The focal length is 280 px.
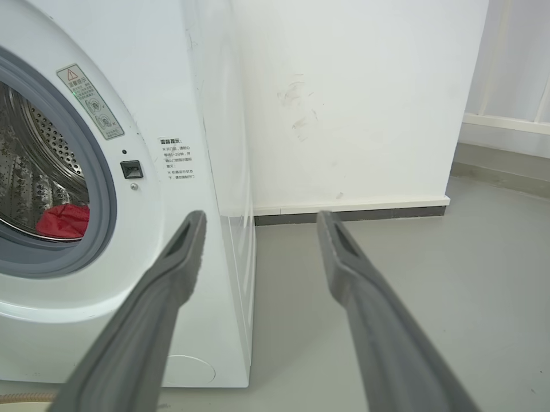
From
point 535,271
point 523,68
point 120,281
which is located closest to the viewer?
point 120,281

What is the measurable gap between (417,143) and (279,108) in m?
0.457

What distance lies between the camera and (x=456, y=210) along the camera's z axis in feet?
3.581

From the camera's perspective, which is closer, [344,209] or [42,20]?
[42,20]

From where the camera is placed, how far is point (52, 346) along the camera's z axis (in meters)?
0.469

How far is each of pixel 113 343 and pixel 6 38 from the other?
1.172 ft

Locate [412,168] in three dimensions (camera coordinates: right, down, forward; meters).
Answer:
(0.457, -0.126, 0.970)

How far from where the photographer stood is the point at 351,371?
23.07 inches

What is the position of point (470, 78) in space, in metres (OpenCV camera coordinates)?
(0.570, -0.374, 0.838)

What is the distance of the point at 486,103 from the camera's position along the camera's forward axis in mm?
1298

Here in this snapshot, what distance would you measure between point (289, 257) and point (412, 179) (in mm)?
502

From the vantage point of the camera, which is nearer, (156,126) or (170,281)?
(170,281)

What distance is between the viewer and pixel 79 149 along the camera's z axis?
0.307m

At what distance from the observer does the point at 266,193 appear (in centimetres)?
101.3

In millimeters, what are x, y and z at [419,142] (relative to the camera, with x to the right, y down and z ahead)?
(460, -204, 928)

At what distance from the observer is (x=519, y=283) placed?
2.539 ft

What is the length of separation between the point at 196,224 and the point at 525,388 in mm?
760

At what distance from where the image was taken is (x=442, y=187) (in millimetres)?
1008

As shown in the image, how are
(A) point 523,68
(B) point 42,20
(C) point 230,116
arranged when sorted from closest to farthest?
(B) point 42,20 → (C) point 230,116 → (A) point 523,68

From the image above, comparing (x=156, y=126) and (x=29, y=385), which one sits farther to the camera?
(x=29, y=385)

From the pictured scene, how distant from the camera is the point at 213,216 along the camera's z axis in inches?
13.20

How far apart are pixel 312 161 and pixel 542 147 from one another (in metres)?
1.225
